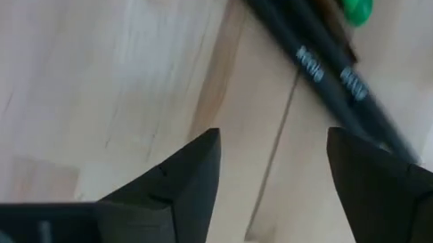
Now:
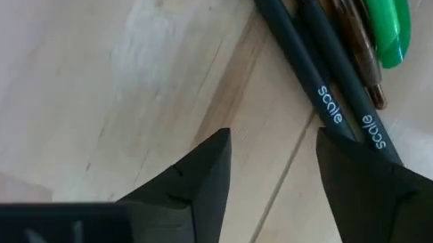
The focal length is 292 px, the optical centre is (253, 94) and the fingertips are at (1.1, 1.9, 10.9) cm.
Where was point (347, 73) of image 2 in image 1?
[321, 36]
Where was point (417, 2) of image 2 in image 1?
out of view
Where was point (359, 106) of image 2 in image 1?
[337, 64]
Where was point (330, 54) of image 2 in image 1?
[304, 20]
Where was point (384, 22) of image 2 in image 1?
out of view
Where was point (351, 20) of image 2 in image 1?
out of view
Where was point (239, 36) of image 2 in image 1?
[222, 15]
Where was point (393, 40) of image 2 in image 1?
[358, 0]
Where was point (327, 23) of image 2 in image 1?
out of view
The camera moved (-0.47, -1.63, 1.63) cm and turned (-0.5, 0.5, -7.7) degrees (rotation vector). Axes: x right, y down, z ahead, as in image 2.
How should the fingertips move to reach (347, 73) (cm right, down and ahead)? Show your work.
Same point in image 1: (321, 36)
Lens distortion: small
Corrected for the turn = (321, 36) rotated by (0.5, -0.5, 7.7) degrees = (326, 43)
Shift in y = 43 - 73 = -30 px
Pixels from centre = 43 - 94 = -51 px
Depth = (focal length * move down - pixels from centre * move ahead) / shift = (292 * (-1.63) - (-51) * 1.63) / (-30) = (-475.96 - (-83.13)) / (-30) = -392.83 / (-30) = 13.1 cm
Right of the camera = (x - centre x) * depth / focal length = (347 - 253) * 13.1 / 292 = 4.2 cm
Down from the camera = (y - centre y) * depth / focal length = (73 - 94) * 13.1 / 292 = -0.9 cm
From the fingertips = (right, down, depth) - fingertips = (4.2, -0.9, 13.1) - (1.1, 1.9, 10.9) = (3.1, -2.8, 2.2) cm
Between the fingers? no
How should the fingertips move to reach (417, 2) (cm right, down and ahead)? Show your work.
Same point in image 1: out of view, so can't triangulate
Estimated depth ~ 13.6 cm
Right of the camera = (x - centre x) * depth / focal length = (417 - 253) * 13.6 / 292 = 7.6 cm
Down from the camera = (y - centre y) * depth / focal length = (2 - 94) * 13.6 / 292 = -4.3 cm
From the fingertips = (right, down, depth) - fingertips = (7.6, -4.3, 13.6) - (1.1, 1.9, 10.9) = (6.5, -6.2, 2.7) cm
Between the fingers? no
